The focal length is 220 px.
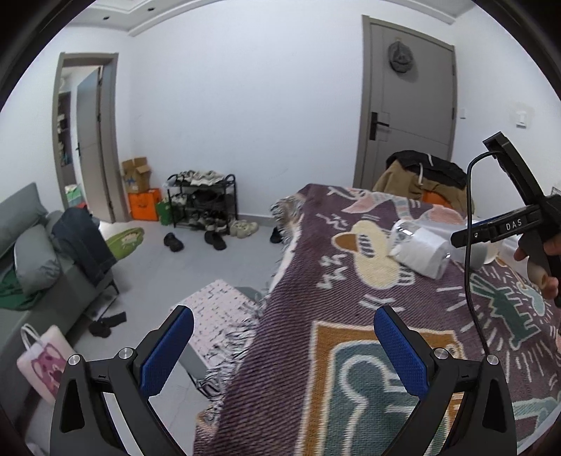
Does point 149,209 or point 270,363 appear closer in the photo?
point 270,363

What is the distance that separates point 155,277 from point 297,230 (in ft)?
4.554

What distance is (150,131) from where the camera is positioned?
1.700 metres

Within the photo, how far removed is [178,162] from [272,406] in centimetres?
220.4

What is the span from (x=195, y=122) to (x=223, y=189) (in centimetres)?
71.7

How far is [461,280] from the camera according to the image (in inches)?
10.89

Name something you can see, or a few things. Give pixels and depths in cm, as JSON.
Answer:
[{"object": "cup", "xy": [420, 249], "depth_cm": 27.4}]

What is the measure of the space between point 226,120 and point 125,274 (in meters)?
1.499

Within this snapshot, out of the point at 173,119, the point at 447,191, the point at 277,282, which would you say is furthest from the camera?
the point at 173,119

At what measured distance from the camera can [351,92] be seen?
1321 mm

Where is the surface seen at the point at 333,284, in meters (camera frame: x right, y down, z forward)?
(0.066, 0.053, 0.273)

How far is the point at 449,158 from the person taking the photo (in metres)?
1.376

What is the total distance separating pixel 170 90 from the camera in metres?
1.461

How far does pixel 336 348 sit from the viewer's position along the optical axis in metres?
0.188

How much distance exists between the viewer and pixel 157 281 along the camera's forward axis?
4.291 feet

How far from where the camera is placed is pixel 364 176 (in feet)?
5.419

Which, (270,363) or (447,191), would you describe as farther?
(447,191)

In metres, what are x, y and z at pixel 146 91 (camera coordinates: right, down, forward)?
(-1.399, -1.558, 1.464)
